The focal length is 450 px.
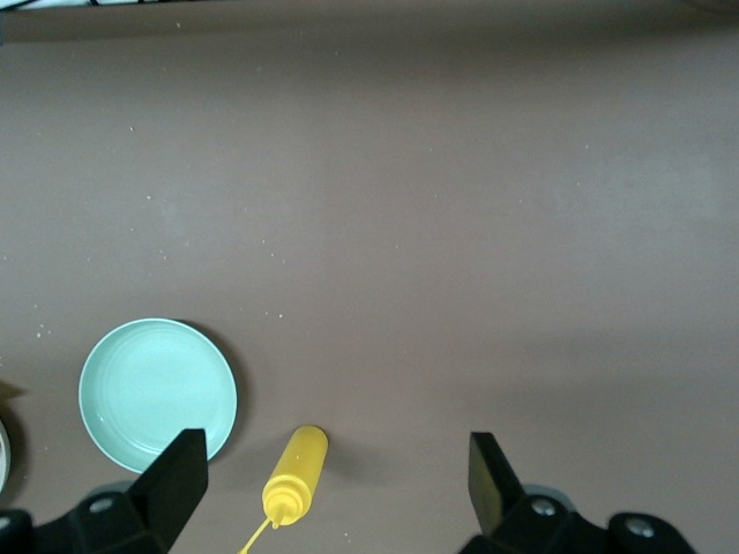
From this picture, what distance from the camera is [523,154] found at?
539mm

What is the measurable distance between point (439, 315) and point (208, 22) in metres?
0.46

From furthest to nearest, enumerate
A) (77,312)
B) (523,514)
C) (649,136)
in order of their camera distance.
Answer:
(77,312) → (649,136) → (523,514)

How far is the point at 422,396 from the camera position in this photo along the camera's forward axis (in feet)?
1.83

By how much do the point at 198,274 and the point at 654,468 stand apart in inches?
24.44

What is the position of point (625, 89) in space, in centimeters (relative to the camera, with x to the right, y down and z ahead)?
(30.3, -22.8, 53.1)

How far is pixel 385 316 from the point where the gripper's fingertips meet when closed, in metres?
0.39

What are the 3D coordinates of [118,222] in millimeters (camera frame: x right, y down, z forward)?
(-323, -72, 564)

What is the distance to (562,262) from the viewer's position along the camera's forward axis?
54.4 cm

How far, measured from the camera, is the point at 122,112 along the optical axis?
21.89 inches

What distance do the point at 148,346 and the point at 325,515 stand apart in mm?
313

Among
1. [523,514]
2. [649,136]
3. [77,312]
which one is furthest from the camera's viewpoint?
[77,312]

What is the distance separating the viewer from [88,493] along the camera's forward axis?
58.4 centimetres

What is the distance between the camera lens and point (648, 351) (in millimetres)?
545

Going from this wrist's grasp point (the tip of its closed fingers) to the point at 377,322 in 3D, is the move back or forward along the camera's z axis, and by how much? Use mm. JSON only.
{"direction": "forward", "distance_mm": 393}

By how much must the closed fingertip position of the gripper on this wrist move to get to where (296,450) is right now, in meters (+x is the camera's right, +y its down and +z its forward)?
(-0.074, 0.131, 0.332)

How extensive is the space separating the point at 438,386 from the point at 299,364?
0.18 meters

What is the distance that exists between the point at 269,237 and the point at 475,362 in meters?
0.30

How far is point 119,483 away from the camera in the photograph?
1.911ft

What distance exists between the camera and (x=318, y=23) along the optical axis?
54.1cm

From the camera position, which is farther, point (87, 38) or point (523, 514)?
point (87, 38)

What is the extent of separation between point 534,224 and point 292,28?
1.246ft

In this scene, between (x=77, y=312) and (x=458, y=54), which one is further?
(x=77, y=312)

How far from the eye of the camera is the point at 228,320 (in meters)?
0.56

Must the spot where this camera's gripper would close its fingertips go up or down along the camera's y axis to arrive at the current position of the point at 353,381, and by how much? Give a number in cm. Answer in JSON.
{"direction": "down", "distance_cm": 6.9}

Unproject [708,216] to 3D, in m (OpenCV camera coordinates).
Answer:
(0.406, -0.076, 0.534)

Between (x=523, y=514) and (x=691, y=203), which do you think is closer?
(x=523, y=514)
